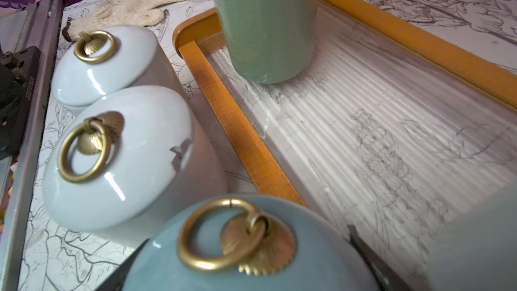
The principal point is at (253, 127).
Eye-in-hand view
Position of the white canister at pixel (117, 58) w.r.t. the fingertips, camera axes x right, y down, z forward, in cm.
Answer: (-8.3, -8.8, 4.5)
